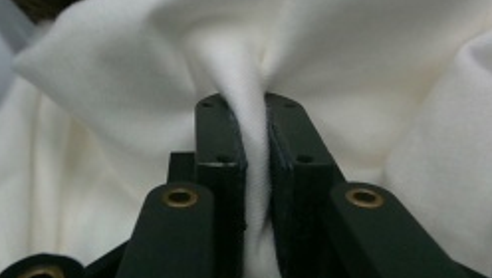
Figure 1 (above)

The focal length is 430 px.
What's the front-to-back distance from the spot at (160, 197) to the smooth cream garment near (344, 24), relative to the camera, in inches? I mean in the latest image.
About 2.0 in.

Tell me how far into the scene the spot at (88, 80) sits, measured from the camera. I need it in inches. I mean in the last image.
About 5.1 in.

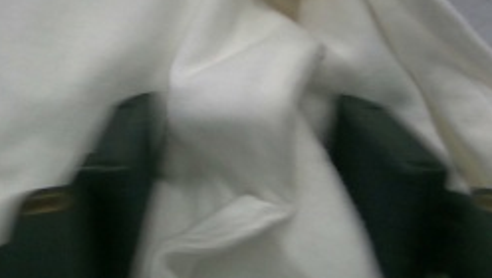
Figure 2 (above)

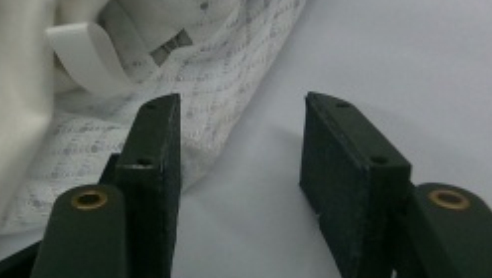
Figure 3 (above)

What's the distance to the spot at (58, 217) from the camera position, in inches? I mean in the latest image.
About 2.5 in.

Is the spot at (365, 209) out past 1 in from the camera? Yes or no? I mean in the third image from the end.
Yes.

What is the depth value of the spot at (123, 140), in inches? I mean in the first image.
About 5.6 in.

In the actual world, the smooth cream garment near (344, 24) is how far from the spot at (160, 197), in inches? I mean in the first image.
About 3.1 in.

